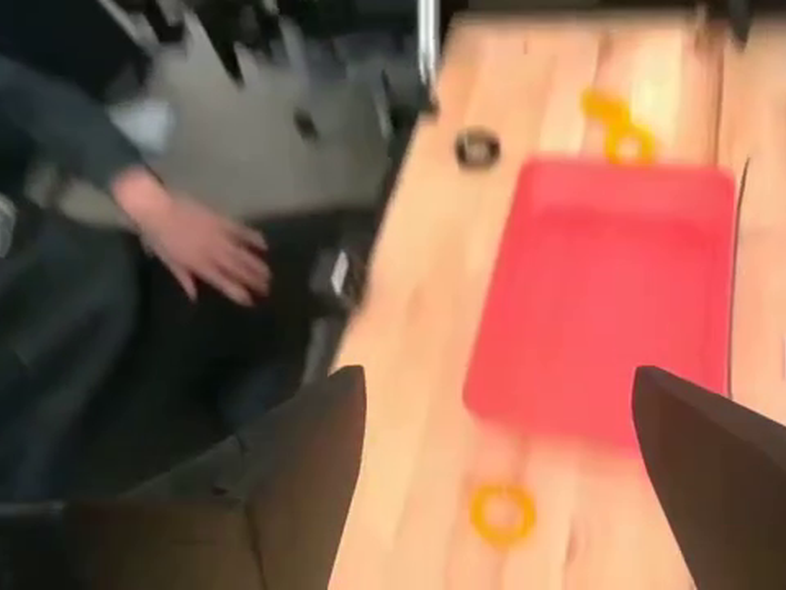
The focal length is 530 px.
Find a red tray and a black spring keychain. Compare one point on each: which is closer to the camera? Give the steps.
Red tray: pixel (609, 295), depth ≈ 49.0 cm
Black spring keychain: pixel (478, 148), depth ≈ 59.8 cm
Depths: 49.0 < 59.8
Closer to the camera: red tray
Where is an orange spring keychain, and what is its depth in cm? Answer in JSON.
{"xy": [606, 108], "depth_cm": 58.9}
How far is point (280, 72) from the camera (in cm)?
205.5
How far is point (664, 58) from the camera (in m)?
0.60
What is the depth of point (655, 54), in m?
0.61
